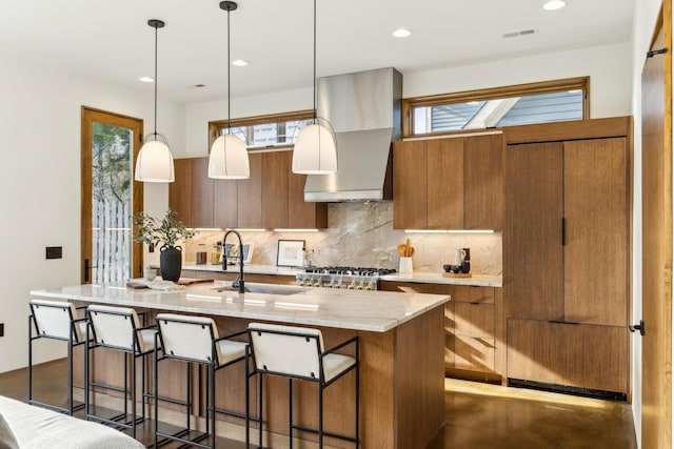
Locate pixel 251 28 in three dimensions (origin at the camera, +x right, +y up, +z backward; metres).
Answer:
(-0.71, 1.61, -4.18)

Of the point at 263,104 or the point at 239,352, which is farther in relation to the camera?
the point at 263,104

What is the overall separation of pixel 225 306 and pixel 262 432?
83cm

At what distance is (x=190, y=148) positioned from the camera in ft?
22.4

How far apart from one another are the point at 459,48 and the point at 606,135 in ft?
4.88

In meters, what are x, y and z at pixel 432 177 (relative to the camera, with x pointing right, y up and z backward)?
(0.93, 0.46, -4.98)

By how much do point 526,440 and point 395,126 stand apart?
3.19 meters

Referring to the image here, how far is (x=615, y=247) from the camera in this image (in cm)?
399

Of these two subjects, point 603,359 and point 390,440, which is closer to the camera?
point 390,440

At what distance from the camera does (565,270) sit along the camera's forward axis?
4.14 m

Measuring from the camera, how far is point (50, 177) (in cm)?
515

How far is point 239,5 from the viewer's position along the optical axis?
12.3 feet

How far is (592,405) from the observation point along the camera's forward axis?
3.91 m

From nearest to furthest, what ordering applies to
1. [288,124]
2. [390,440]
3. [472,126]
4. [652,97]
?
[652,97] → [390,440] → [472,126] → [288,124]

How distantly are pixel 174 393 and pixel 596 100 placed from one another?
4.29 metres

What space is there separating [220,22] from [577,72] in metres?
3.20

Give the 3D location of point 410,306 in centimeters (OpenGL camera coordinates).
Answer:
(44, -49, -304)

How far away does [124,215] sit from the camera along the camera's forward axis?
594 centimetres

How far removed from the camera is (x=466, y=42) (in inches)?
177

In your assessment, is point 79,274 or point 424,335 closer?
point 424,335

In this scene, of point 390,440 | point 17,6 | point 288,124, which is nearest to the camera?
point 390,440

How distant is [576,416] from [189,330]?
280 cm

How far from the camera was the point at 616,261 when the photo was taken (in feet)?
13.1
